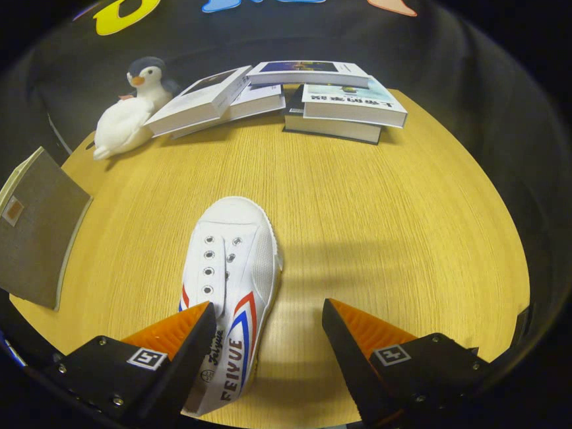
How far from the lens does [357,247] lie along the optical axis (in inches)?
8.79

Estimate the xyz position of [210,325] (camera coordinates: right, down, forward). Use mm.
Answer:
(-51, 89, 126)

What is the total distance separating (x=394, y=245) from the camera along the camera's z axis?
21.9 centimetres

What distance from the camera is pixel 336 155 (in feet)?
1.006

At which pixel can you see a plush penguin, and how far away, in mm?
(132, 107), 319 mm

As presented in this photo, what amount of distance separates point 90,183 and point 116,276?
32.4cm

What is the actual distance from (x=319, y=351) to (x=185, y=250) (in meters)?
0.197

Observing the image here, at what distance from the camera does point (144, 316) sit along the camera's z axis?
186 mm

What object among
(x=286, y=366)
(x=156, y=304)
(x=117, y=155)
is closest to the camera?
(x=286, y=366)

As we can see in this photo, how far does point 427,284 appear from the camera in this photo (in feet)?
0.621

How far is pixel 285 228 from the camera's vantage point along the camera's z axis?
24.3 centimetres

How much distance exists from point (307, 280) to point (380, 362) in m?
0.146

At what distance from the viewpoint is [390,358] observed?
0.209 feet

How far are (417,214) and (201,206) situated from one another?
281 millimetres

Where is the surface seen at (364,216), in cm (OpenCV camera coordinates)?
(9.3, 0.2, 24.4)

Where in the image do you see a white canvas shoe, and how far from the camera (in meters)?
[233, 272], 0.167 meters

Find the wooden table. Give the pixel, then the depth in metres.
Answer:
[381, 239], 0.225 metres

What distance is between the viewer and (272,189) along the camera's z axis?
27.7 cm

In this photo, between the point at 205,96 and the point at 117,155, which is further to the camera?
the point at 117,155

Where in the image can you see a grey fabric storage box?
(30, 230)

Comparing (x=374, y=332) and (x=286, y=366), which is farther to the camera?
(x=286, y=366)
